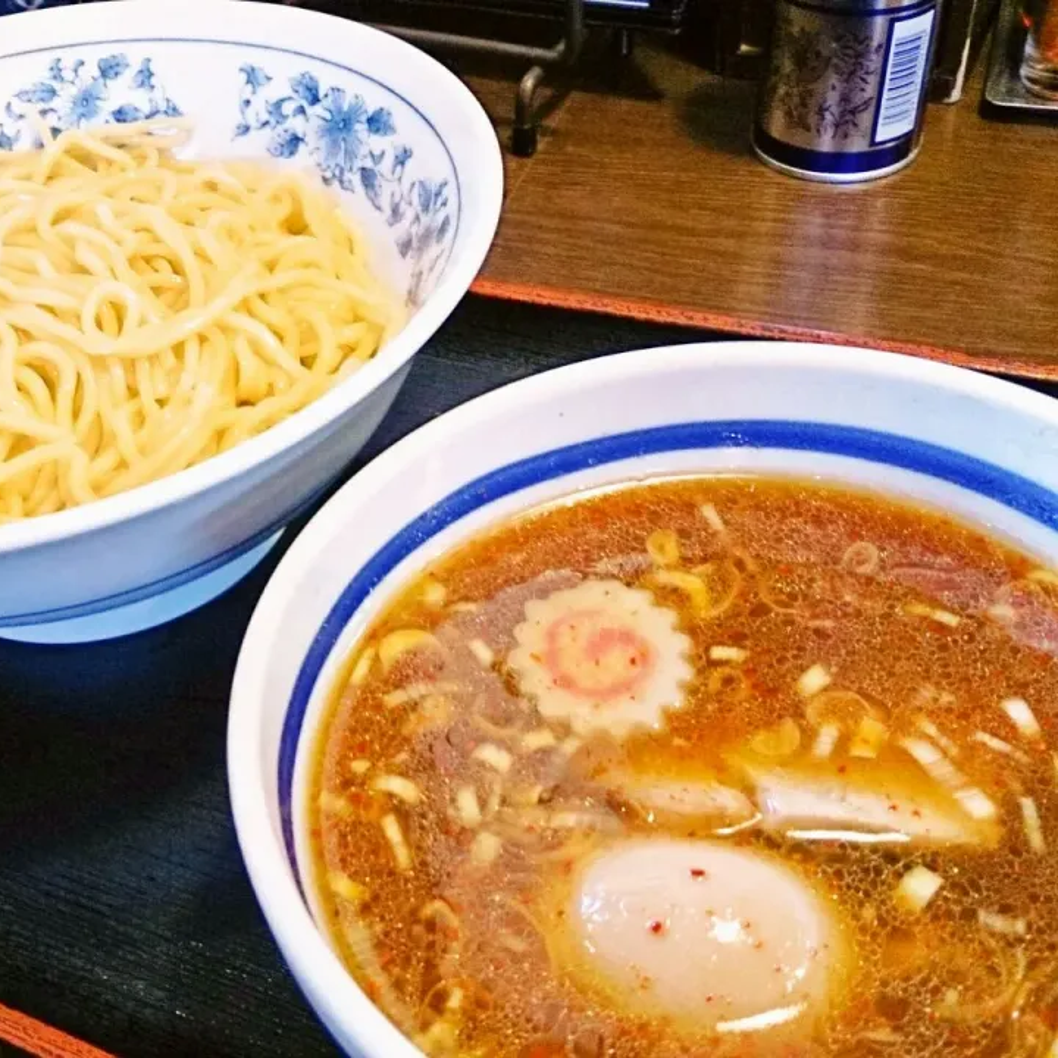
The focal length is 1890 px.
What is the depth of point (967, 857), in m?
0.36
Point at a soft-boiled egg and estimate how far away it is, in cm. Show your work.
Position in the image: (704, 935)
Endpoints: (572, 894), (836, 976)
Apparent size = √((836 - 572)² + (976 - 894)²) = 276 px
Actual size ≈ 5.2 cm
Depth = focal length · actual size / apparent size = 1890 · 5.2 / 276 = 35.6 cm
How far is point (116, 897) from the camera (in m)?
0.40
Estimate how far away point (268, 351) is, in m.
0.47
